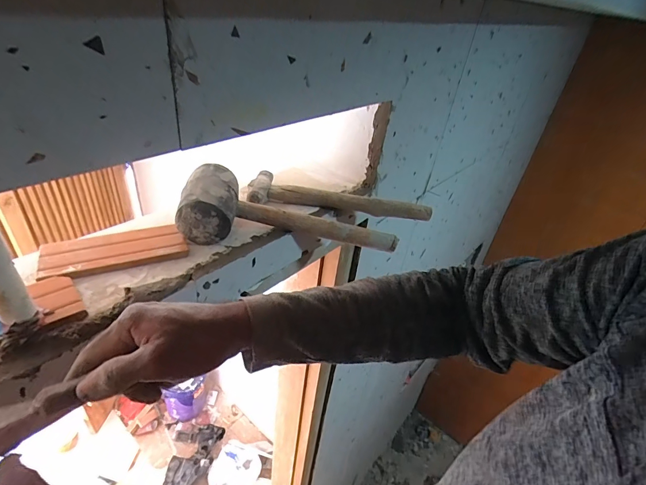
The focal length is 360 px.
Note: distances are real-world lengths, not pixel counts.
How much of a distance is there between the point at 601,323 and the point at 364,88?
377 millimetres

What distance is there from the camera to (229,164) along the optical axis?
2.177ft

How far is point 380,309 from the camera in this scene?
33.9cm

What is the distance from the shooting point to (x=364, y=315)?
335mm

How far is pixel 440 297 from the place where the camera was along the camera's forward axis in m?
0.349

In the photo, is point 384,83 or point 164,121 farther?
point 384,83

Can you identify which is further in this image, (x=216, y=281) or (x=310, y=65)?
(x=216, y=281)

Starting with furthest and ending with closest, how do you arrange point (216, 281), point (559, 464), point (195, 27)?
point (216, 281) → point (195, 27) → point (559, 464)

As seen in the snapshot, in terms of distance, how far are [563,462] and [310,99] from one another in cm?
38.7

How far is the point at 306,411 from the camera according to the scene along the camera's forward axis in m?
1.125

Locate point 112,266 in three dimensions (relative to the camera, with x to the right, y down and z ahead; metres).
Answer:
(-0.229, 0.027, 0.398)

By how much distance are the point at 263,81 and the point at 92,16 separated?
0.504 feet

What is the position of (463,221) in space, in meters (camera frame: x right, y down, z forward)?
(0.536, -0.080, 1.388)

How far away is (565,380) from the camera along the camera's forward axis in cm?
24.4

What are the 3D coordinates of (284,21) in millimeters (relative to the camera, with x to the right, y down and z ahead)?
(-35, -203, 334)

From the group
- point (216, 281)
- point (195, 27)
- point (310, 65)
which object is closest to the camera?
point (195, 27)

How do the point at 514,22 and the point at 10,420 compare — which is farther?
the point at 514,22

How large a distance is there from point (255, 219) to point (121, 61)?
0.842ft

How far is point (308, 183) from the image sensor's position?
0.651 meters

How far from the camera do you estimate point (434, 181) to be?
0.886 metres

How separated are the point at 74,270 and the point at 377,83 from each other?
1.428 ft

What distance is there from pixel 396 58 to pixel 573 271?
365 millimetres

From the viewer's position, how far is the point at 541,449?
23.8 centimetres
